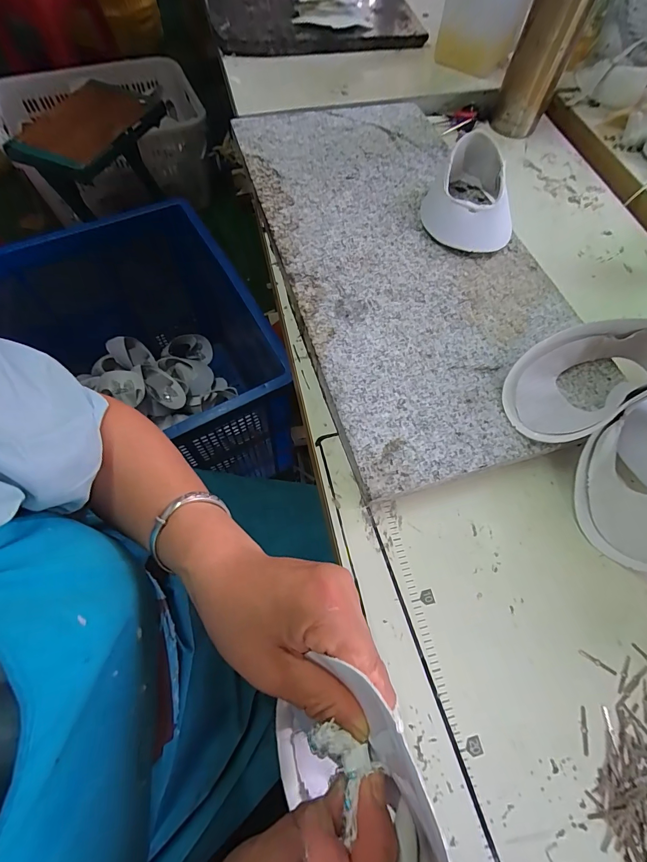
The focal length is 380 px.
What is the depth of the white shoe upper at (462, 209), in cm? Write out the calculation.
Endpoints: (472, 130), (472, 253)
True size ≈ 15.4 cm
Size in pixels = 253 - 130 = 123 px
Distance from the camera = focal length * true size / size in pixels = 380 * 15.4 / 123 = 47.6 cm
